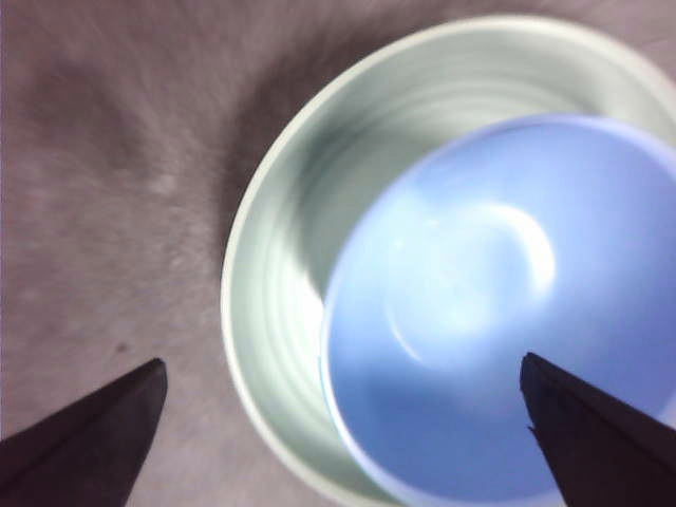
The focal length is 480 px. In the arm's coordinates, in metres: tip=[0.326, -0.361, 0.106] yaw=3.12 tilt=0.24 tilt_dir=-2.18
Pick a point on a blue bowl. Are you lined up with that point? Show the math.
Blue bowl: pixel (522, 240)
Going straight down, the gripper lands at: (335, 328)
Error right in the picture: about 0.081 m
Error up in the picture: about 0.023 m
Picture right, in the arm's axes = (cos(yaw), sin(yaw)) = (cos(3.12), sin(3.12)) = (-1.000, 0.022)
Picture up, in the arm's axes = (-sin(yaw), cos(yaw)) = (-0.022, -1.000)
Move = error right * picture right + error up * picture up = 0.081 * (-1.000, 0.022) + 0.023 * (-0.022, -1.000) = (-0.082, -0.021) m
Target = tip + move = (0.326, -0.361) + (-0.082, -0.021) = (0.244, -0.382) m
Distance to move = sqrt((-0.082)^2 + (-0.021)^2) = 0.085 m
Lined up (within 0.02 m)? 0.085 >= 0.02, so no
